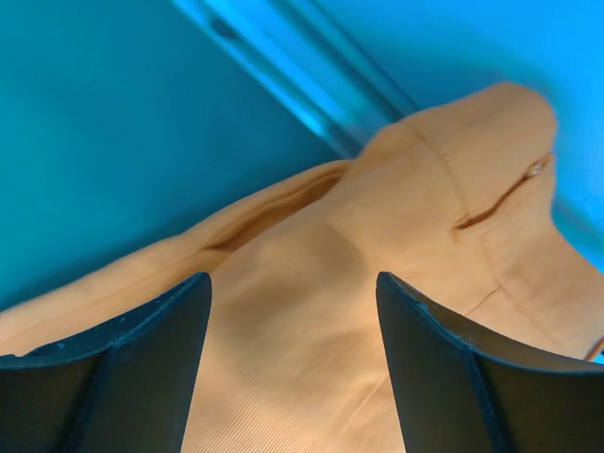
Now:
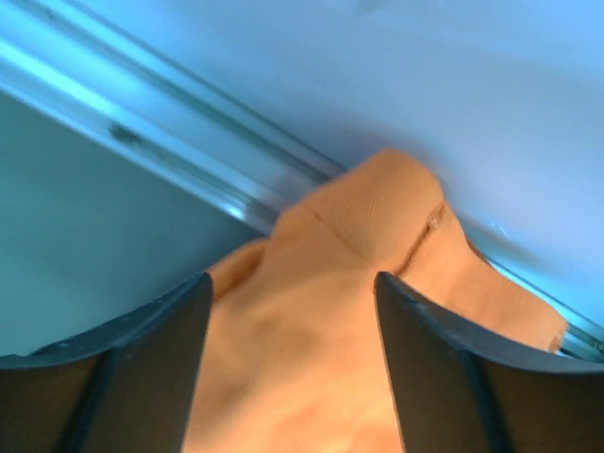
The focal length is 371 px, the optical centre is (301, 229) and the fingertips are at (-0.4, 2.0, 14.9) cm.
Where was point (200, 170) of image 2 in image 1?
[288, 77]
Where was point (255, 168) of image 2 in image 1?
[339, 91]
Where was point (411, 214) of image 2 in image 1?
[517, 153]
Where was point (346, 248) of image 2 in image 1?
[445, 174]
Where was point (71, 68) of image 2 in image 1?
out of view
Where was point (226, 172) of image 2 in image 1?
[311, 86]
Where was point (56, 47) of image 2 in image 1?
out of view
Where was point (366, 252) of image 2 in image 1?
[462, 184]
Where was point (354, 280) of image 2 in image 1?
[439, 213]
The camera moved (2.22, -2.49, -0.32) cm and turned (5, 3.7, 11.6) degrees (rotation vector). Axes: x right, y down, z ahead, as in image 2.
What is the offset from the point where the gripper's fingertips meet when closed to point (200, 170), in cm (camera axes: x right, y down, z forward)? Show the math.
In image 1: (288, 77)
Lens distortion: small
Corrected for the turn = (288, 77) rotated by (-5, -3.7, -11.6) degrees = (238, 120)
Parallax in y = 120 - 170 = -50 px
Pixels from centre = 120 - 229 = -109 px
Depth = (focal length * move down - pixels from centre * move ahead) / parallax = (371 * (-2.49) - (-109) * (-0.32)) / (-50) = (-923.79 - 34.88) / (-50) = -958.67 / (-50) = 19.2 cm
Right of the camera = (x - centre x) * depth / focal length = (200 - 301) * 19.2 / 371 = -5.2 cm
Down from the camera = (y - centre y) * depth / focal length = (170 - 229) * 19.2 / 371 = -3.1 cm
Offset = (right, down, depth) - fingertips = (-5.2, -3.1, 19.2) - (-0.4, 2.0, 14.9) = (-4.8, -5.1, 4.3) cm
Between the fingers? no
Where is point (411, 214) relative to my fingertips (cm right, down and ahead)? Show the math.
In image 1: (517, 153)
Lens distortion: small
Corrected for the turn = (517, 153) rotated by (-5, -3.7, -11.6) degrees = (467, 151)
Parallax in y = 151 - 214 = -63 px
Pixels from centre = 151 - 229 = -78 px
Depth = (focal length * move down - pixels from centre * move ahead) / parallax = (371 * (-2.49) - (-78) * (-0.32)) / (-63) = (-923.79 - 24.96) / (-63) = -948.75 / (-63) = 15.1 cm
Right of the camera = (x - centre x) * depth / focal length = (411 - 301) * 15.1 / 371 = 4.5 cm
Down from the camera = (y - centre y) * depth / focal length = (214 - 229) * 15.1 / 371 = -0.6 cm
Offset = (right, down, depth) - fingertips = (4.5, -0.6, 15.1) - (-0.4, 2.0, 14.9) = (4.9, -2.6, 0.2) cm
Between the fingers? no
